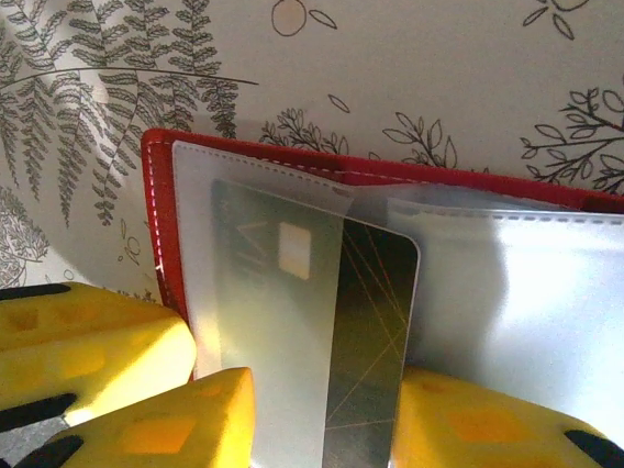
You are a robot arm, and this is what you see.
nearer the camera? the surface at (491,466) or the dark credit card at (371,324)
The surface at (491,466), it seems.
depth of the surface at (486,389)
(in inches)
About 3.0 inches.
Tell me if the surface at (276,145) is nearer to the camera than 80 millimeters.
no
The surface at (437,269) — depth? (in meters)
Around 0.078 meters.
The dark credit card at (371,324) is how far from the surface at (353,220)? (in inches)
Close to 0.8 inches.
